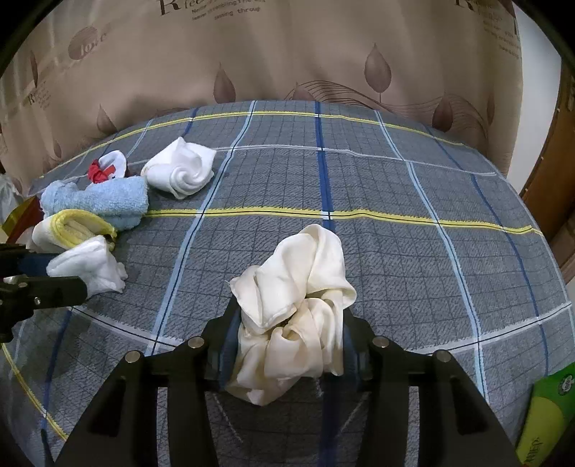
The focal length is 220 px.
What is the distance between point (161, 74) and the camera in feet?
0.860

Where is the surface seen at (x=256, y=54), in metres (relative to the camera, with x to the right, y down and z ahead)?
(-0.047, -0.297, 0.252)

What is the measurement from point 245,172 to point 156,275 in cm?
12.9

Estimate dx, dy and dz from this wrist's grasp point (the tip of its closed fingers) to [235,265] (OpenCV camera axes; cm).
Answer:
(-3.4, -2.2, 1.3)

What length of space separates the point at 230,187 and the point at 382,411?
0.197m

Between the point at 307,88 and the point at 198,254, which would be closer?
the point at 198,254

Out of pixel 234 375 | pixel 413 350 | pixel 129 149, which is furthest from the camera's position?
pixel 129 149

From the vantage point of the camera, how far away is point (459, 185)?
200 mm

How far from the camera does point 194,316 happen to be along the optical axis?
0.119 metres

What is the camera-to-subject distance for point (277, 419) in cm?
8.3

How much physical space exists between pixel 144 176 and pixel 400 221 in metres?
0.233

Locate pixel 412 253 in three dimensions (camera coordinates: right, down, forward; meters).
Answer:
(0.093, 0.007, 0.145)

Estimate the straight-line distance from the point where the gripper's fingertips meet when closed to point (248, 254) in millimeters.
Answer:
44

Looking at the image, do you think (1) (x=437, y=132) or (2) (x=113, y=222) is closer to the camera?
(2) (x=113, y=222)

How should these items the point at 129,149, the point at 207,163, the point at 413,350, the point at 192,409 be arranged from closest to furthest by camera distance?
the point at 192,409
the point at 413,350
the point at 207,163
the point at 129,149

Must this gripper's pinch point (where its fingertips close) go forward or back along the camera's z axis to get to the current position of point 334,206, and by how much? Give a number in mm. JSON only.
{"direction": "forward", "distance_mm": 47}

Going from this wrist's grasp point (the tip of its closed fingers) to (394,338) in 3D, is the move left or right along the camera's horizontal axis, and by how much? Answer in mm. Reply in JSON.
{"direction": "right", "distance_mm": 61}

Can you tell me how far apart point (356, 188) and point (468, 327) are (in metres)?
0.150

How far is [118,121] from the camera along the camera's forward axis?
311mm

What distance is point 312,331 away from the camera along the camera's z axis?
8.3cm

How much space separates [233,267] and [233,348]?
6.7 centimetres

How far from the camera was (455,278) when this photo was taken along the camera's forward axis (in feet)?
0.420

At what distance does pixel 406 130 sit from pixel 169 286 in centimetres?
37.8

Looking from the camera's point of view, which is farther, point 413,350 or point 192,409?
point 413,350

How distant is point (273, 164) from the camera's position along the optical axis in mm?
217

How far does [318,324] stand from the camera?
3.40 inches

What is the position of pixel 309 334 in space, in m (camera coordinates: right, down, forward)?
(0.009, 0.036, 0.082)
